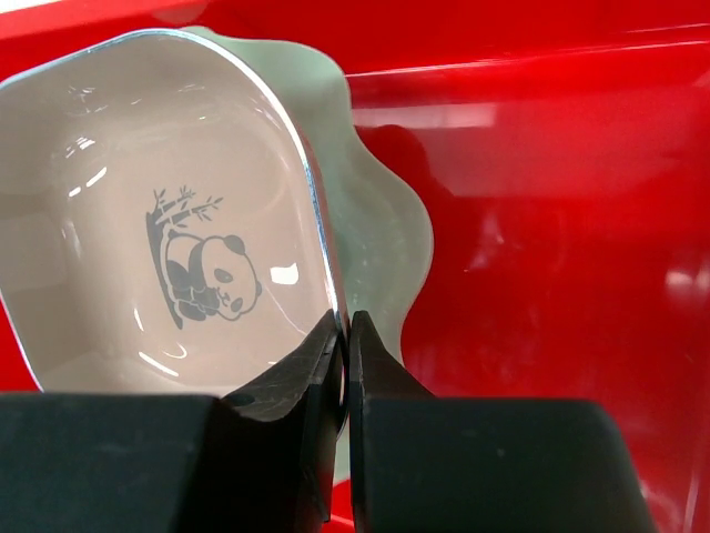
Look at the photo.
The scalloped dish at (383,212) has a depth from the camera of 163 mm.
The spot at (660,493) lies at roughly 188 mm from the camera.
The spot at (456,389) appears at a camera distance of 220 mm.
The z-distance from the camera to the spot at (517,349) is 208 mm.
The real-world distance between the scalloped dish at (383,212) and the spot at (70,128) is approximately 135 mm.
